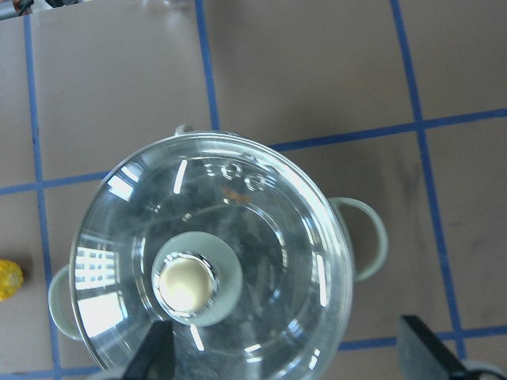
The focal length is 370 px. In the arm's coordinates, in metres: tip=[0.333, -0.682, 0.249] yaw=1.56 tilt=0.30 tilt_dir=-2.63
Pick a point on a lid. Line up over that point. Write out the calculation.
Lid: pixel (264, 261)
Going straight down, the gripper lands at: (299, 285)
Gap right in the picture ≈ -0.030 m
Gap up in the picture ≈ 0.022 m
Picture right, in the arm's axes = (cos(yaw), sin(yaw)) = (cos(1.56), sin(1.56)) = (0.011, 1.000)
Picture up, in the arm's axes = (-sin(yaw), cos(yaw)) = (-1.000, 0.011)
Move = gap right × picture right + gap up × picture up = -0.030 × (0.011, 1.000) + 0.022 × (-1.000, 0.011) = (-0.022, -0.030) m
Goal = tip + move = (0.333, -0.682) + (-0.022, -0.030) = (0.311, -0.712) m
Length of the move = √((-0.022)² + (-0.030)²) = 0.037 m
Already lined up (within 0.02 m)? 0.037 ≥ 0.02, so no
